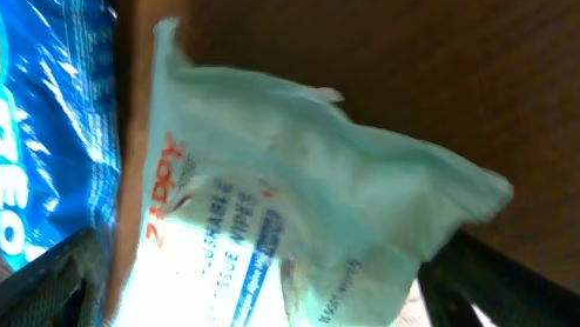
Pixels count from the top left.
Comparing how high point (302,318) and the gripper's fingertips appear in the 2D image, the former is lower.
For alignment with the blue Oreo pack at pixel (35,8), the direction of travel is left.
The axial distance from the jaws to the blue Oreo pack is 2.6 centimetres.
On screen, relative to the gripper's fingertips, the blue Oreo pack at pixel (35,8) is higher.
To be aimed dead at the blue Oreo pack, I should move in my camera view up.
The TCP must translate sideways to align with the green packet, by 1.2 centimetres to the right.
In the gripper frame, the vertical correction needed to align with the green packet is 2.3 centimetres up.
